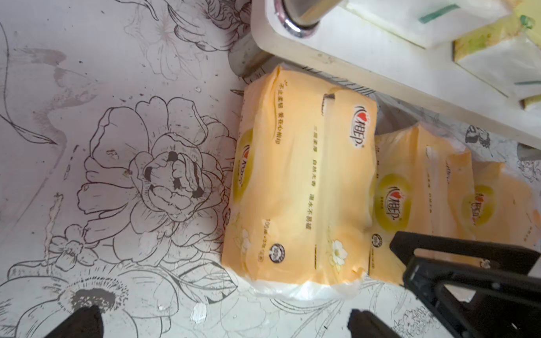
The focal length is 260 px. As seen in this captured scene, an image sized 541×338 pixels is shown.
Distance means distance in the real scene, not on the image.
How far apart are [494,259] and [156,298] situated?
0.702ft

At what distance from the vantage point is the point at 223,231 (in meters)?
0.184

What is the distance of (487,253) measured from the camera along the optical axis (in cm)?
19.2

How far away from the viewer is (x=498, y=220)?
298 mm

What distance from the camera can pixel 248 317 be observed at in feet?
0.622

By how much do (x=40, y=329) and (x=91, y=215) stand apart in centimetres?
6.1

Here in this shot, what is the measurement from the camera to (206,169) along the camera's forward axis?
7.12 inches

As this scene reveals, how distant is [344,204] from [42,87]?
0.197 m

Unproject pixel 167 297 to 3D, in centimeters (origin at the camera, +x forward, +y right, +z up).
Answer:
(15.9, -6.6, -7.7)

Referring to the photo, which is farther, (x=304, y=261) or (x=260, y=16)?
(x=304, y=261)

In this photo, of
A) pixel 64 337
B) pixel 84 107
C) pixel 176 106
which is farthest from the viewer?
pixel 176 106

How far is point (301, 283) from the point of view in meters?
0.166

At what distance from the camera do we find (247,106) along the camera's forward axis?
184 millimetres

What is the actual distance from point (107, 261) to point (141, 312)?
0.120 ft

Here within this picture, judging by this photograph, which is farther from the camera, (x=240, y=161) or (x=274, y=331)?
(x=274, y=331)

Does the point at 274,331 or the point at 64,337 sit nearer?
the point at 64,337

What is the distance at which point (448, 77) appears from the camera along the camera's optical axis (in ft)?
0.743

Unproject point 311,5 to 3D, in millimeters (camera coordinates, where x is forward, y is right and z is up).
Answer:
(136, 19, 75)

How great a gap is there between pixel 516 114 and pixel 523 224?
0.106 m

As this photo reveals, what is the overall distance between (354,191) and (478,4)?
0.114m

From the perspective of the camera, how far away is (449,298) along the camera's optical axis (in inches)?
5.62

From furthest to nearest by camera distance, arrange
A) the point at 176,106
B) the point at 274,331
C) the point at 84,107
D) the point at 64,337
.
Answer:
the point at 274,331 → the point at 176,106 → the point at 84,107 → the point at 64,337

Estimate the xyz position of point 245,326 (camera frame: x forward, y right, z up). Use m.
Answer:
(0.188, -0.019, -0.106)
